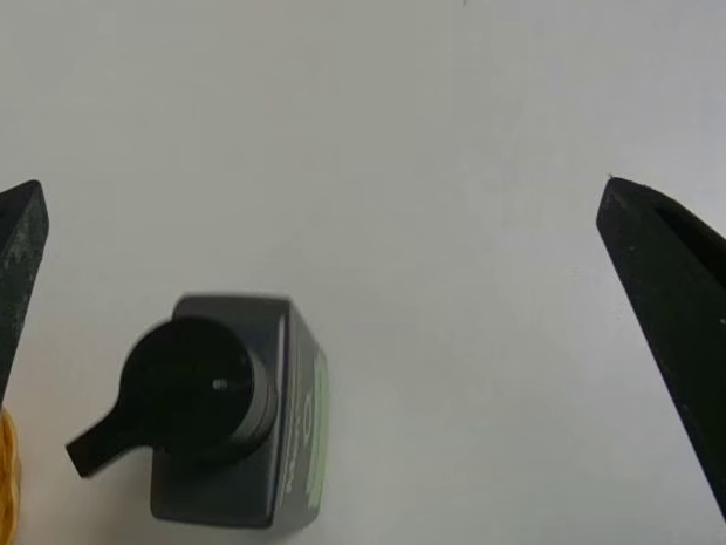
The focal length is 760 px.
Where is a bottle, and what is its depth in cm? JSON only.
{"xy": [221, 404], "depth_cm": 16.2}
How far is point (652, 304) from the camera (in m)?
0.109
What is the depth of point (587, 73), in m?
0.322
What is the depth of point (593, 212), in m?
0.301
